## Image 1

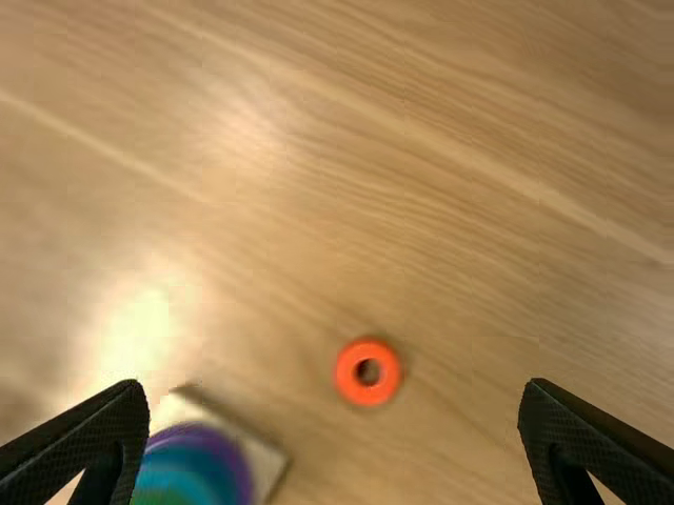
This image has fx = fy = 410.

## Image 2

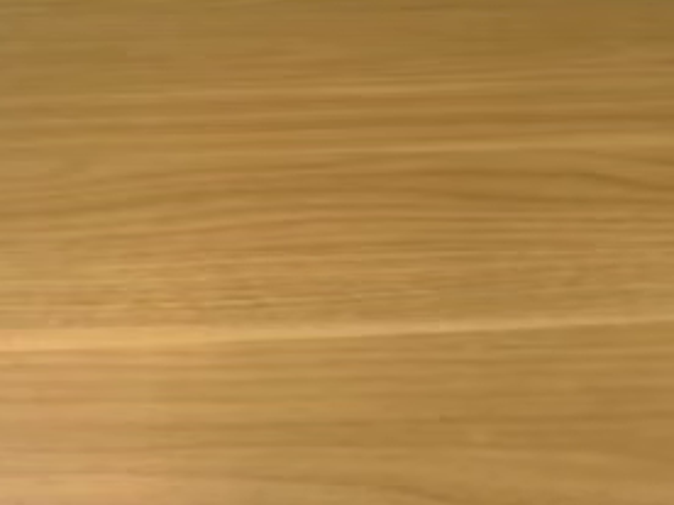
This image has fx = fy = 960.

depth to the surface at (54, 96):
0.421 m
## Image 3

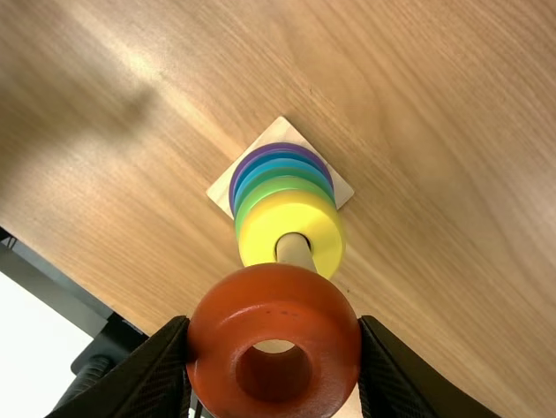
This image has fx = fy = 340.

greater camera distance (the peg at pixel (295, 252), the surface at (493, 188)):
the surface at (493, 188)
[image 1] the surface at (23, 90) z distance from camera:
0.289 m
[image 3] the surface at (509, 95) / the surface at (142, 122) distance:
0.295 m
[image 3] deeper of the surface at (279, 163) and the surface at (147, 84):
the surface at (147, 84)
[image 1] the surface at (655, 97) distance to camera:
0.296 m
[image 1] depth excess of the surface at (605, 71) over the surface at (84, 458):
0.223 m
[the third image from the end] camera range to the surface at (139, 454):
0.095 m
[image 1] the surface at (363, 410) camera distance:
0.268 m
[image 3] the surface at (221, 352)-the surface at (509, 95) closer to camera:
the surface at (221, 352)
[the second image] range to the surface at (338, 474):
0.275 m
